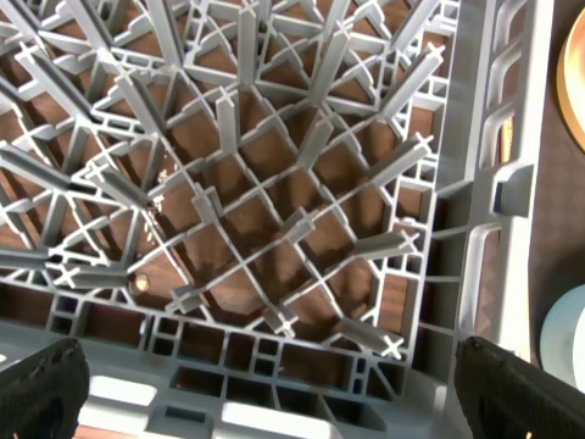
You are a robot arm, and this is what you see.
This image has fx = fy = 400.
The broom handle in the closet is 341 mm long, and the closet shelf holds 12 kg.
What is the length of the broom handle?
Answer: 341 mm
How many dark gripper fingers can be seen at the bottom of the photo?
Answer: Two
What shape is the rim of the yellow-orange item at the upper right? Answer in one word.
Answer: Round
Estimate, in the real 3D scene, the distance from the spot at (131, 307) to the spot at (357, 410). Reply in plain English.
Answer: That's roughly 6.6 inches.
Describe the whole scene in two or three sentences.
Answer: A grey plastic dish rack with a lattice base and rows of upright prongs sits on a brown surface, filling most of the view. Parts of a yellow-orange round item and a pale bluish round item show at the right edge. Two dark gripper fingers are visible at the bottom corners.
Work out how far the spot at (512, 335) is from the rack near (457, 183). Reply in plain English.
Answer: ~4.3 inches
